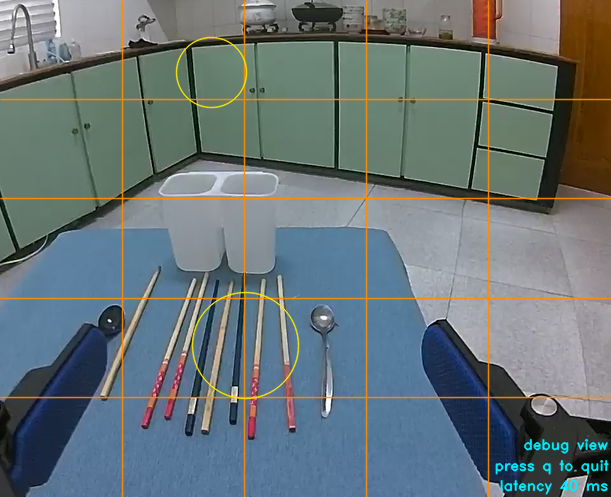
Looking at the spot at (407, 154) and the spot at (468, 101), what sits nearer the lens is the spot at (468, 101).
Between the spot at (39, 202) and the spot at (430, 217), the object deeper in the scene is the spot at (430, 217).
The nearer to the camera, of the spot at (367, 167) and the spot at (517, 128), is the spot at (517, 128).
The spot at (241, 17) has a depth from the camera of 2.06 metres.
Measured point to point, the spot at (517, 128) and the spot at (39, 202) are 2.24 metres apart.
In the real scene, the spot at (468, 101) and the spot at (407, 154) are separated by 0.43 metres, point to point.
